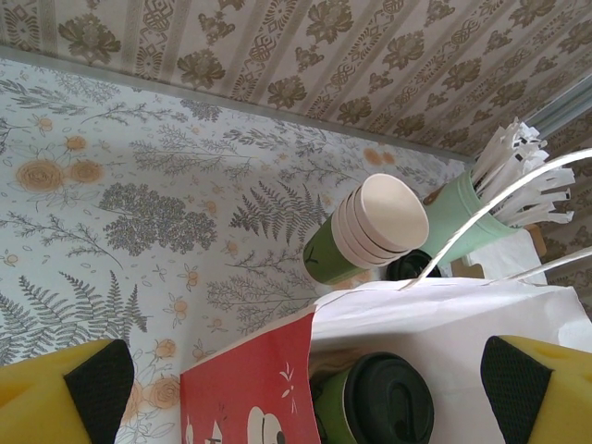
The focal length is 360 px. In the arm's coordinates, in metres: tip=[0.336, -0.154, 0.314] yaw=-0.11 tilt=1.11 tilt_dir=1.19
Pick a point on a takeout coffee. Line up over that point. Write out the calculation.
Takeout coffee: at (388, 403)
Where the gripper would land: (143, 427)
Offset right in the picture ≈ 0.171 m
Offset up in the picture ≈ 0.014 m
Picture right, in the arm's axes = (cos(yaw), sin(yaw)) = (cos(-0.11), sin(-0.11)) = (0.994, -0.110)
Picture up, in the arm's axes = (-sin(yaw), cos(yaw)) = (0.110, 0.994)
Move = offset right · picture right + offset up · picture up = 0.171 · (0.994, -0.110) + 0.014 · (0.110, 0.994) = (0.172, -0.005) m
Target = tip + move = (0.336, -0.154) + (0.172, -0.005) = (0.508, -0.159) m
Distance to move = √(0.172² + (-0.005)²) = 0.172 m
Lined up before moving (within 0.02 m)? 0.172 ≥ 0.02, so no
